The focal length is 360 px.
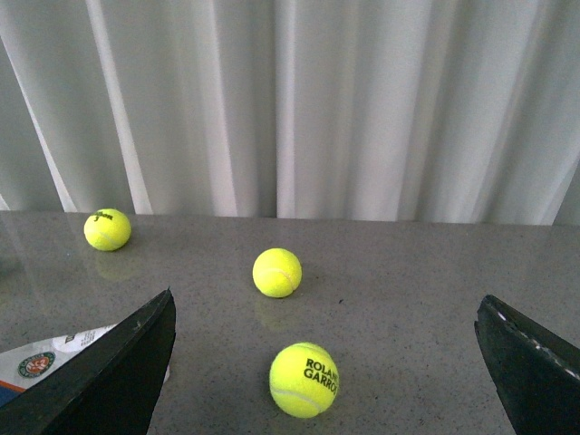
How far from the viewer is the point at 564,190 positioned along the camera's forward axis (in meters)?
0.652

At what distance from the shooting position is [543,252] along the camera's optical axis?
61.8 centimetres

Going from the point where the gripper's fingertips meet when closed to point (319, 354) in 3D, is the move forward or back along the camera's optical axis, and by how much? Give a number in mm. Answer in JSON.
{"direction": "forward", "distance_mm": 247}

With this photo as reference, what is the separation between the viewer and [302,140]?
61.8 centimetres

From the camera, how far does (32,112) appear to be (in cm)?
58.7

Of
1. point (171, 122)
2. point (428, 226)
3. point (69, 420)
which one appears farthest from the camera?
point (428, 226)

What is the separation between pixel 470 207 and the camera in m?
0.680

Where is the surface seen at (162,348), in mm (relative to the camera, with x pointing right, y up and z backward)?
(-32, -32, -91)

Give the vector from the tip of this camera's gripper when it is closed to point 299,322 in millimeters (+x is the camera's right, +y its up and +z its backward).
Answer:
(4, -107, -364)

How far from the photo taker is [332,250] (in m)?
0.613

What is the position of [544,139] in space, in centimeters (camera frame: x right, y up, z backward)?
(44.5, 14.5, -62.6)

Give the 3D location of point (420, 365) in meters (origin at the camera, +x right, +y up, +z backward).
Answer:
(0.148, -0.163, -0.407)

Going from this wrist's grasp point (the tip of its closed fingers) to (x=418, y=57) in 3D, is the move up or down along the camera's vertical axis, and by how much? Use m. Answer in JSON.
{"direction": "up", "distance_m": 0.270}

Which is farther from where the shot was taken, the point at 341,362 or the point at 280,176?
the point at 280,176

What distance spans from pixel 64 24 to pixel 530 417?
0.706 metres

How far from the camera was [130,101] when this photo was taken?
579mm

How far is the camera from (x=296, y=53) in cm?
53.7

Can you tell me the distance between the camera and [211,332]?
1.467 ft

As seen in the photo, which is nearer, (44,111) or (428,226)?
(44,111)

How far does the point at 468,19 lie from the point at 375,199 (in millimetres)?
320

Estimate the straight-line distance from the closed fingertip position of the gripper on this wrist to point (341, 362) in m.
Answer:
0.343

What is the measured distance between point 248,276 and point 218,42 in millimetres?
351

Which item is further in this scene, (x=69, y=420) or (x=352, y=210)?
(x=352, y=210)

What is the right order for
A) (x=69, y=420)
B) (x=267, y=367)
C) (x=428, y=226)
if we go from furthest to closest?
(x=428, y=226), (x=267, y=367), (x=69, y=420)

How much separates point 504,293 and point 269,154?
1.452 ft

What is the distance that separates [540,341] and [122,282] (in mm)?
549

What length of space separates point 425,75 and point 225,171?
37.3 cm
